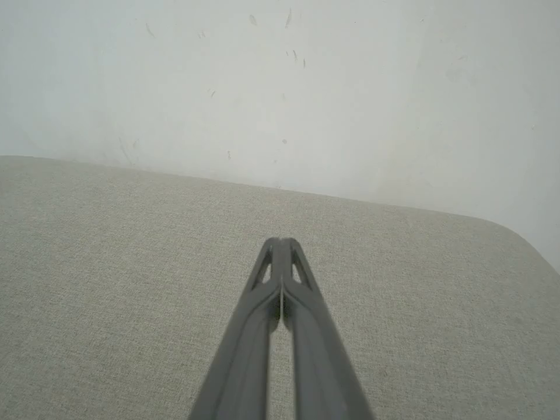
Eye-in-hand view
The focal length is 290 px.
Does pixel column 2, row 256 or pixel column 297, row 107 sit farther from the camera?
Pixel column 297, row 107
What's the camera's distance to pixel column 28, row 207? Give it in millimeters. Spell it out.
Three hundred ninety-one millimetres
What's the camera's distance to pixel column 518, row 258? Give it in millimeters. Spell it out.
Four hundred five millimetres
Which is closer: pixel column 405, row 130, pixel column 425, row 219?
Pixel column 425, row 219
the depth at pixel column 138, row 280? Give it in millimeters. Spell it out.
Two hundred ninety-five millimetres
